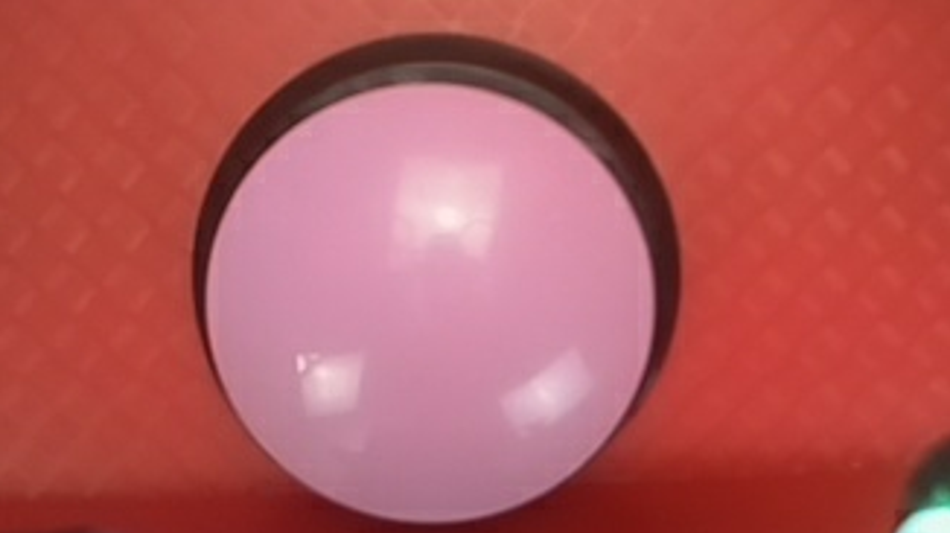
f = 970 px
What does the pink button @ column 432, row 272 measure across? Roughly is fine.

It's about 69 millimeters across.

Estimate the distance from the camera to the pink button @ column 432, row 272. Roughly is fine.

Around 146 millimeters.

